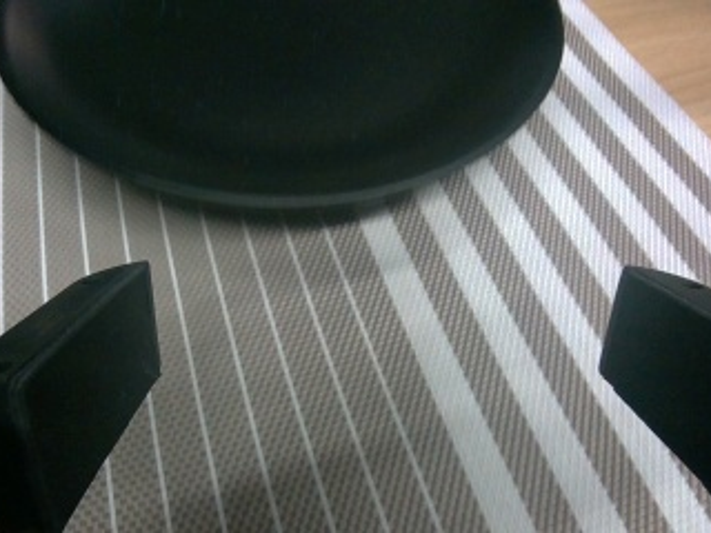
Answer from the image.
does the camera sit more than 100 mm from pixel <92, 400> No.
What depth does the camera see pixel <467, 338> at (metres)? Its depth is about 0.149 m.
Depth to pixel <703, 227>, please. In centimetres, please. About 17.7 cm from the camera.
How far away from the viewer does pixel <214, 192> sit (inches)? Looks like 5.4 in.
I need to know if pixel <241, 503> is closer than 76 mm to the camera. No.
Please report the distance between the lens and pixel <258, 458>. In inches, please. It's 5.0 in away.
